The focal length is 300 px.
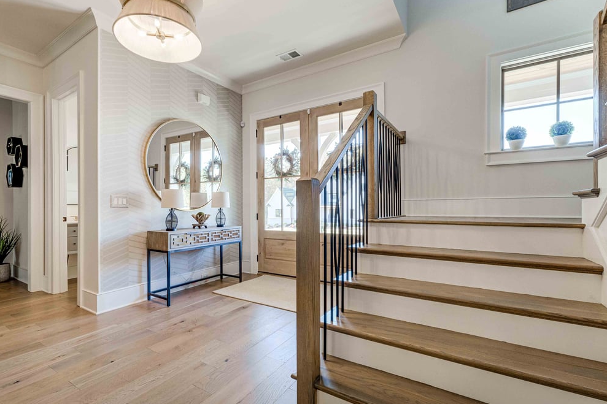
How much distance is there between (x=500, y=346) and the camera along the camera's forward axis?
148 centimetres

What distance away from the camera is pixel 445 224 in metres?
2.21

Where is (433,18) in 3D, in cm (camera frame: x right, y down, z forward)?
(141, -202, 344)

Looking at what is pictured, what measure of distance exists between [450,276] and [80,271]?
350cm

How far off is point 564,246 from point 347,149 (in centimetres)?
138

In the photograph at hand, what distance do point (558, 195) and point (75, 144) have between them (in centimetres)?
656

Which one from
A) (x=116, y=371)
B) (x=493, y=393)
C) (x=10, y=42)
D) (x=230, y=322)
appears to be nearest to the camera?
(x=493, y=393)

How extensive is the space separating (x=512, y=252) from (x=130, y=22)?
283cm

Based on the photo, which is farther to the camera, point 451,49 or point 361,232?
point 451,49

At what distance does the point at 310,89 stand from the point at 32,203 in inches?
153

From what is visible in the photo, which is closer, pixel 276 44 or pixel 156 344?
pixel 156 344

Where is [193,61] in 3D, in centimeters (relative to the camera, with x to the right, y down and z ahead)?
(-148, -187, 393)

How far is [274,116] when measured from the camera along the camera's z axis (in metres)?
4.58

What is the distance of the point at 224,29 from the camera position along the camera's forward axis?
3240mm

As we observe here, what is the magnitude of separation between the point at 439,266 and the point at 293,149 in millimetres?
2927

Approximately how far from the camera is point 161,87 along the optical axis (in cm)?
362

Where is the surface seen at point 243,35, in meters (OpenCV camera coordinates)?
(-0.69, -1.89, 3.41)

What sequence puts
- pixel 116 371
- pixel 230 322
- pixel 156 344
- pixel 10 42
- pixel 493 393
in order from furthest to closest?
pixel 10 42 > pixel 230 322 > pixel 156 344 > pixel 116 371 > pixel 493 393

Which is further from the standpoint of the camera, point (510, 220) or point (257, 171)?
point (257, 171)

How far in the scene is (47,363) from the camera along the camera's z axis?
1968 mm

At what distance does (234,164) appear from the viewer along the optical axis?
185 inches

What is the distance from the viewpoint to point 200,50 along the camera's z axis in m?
2.02

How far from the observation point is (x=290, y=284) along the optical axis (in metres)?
4.06
